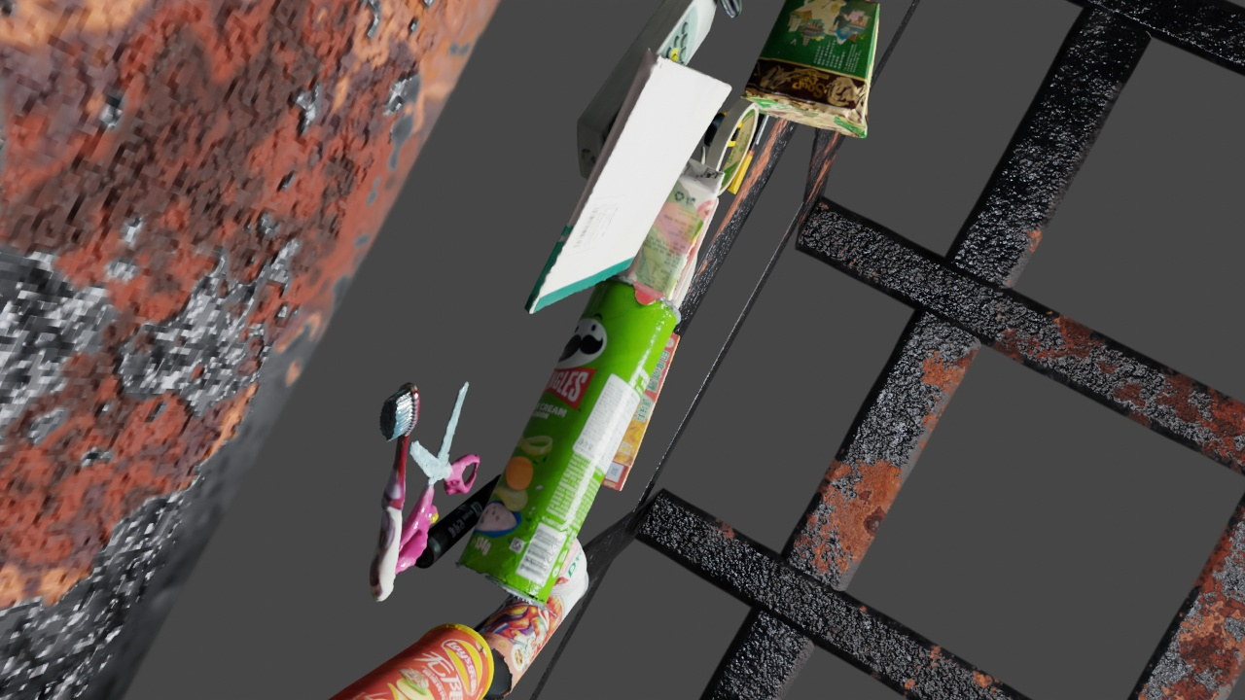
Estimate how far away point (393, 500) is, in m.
0.473
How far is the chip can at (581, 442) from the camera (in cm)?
64.2
